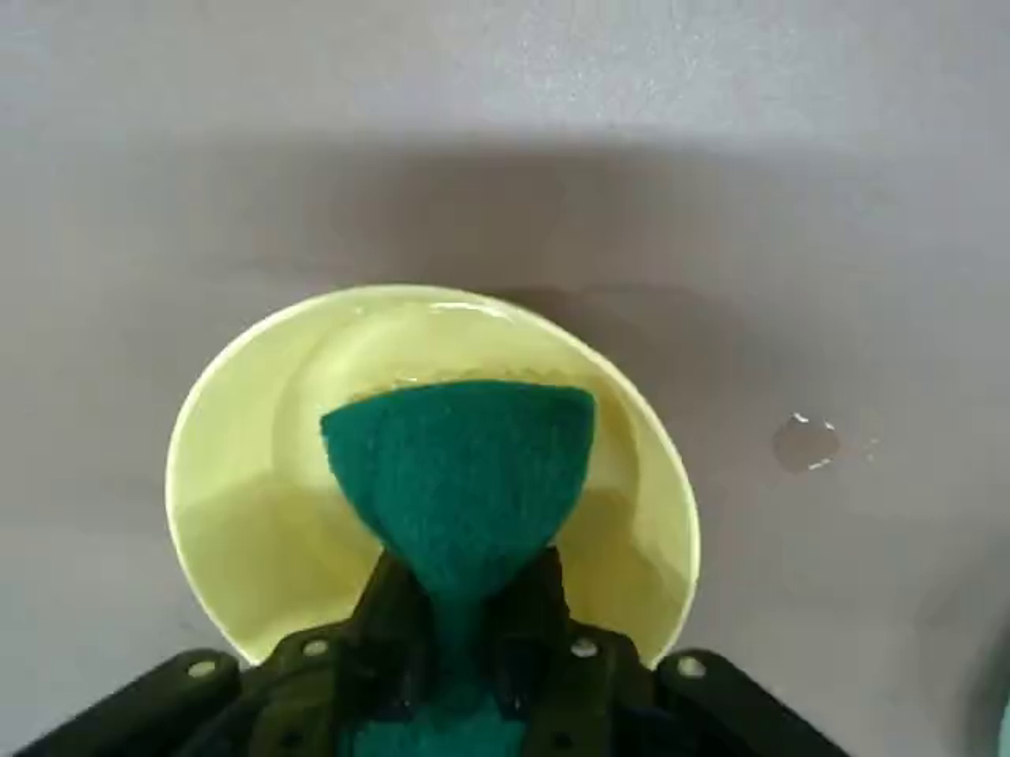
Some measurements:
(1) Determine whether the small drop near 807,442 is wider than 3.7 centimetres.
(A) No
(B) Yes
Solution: A
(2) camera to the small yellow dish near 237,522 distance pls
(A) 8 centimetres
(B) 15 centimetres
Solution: B
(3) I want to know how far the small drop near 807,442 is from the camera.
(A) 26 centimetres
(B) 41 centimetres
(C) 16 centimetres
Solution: C
